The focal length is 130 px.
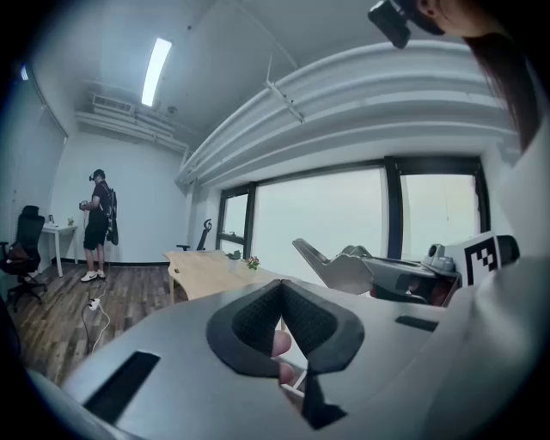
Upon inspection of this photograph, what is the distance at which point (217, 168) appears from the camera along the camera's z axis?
1.961 m

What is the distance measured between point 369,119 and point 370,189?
59.4 centimetres

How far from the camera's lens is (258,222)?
185.2 centimetres

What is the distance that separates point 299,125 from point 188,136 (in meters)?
2.844

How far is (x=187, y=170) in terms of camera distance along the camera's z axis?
6.507 ft

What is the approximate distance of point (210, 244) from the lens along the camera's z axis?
2262 millimetres

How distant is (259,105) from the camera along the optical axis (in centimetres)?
74.9

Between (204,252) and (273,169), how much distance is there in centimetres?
135.3

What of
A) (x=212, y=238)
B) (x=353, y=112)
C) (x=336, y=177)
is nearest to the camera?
(x=353, y=112)

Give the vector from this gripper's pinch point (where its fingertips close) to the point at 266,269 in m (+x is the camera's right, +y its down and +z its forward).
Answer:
(-0.142, 0.626, 1.555)

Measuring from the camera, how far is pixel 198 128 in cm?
233.1

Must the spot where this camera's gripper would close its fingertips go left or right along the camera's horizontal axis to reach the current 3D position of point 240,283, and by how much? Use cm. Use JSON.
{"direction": "left", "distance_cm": 25.9}

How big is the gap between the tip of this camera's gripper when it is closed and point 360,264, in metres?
0.106

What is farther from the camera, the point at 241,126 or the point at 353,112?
the point at 241,126

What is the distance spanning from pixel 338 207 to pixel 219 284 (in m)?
1.200

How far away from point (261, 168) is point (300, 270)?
1220mm

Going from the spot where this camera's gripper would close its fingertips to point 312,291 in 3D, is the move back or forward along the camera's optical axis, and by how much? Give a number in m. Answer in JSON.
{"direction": "back", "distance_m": 0.023}

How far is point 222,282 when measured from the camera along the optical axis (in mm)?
793

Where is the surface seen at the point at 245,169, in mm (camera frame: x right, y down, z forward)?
(-408, -636, 1595)

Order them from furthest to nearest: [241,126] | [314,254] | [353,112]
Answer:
[241,126]
[353,112]
[314,254]

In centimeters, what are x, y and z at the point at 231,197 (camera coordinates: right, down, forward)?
(-82.1, -39.2, 226.5)

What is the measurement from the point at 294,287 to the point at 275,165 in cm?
133.8

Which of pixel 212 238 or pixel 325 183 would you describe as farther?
pixel 212 238

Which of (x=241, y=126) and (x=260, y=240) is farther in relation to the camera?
(x=260, y=240)

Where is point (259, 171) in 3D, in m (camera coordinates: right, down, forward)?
(-0.209, -0.559, 1.470)

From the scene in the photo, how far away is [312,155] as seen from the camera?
1046mm

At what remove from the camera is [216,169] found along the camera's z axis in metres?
1.997
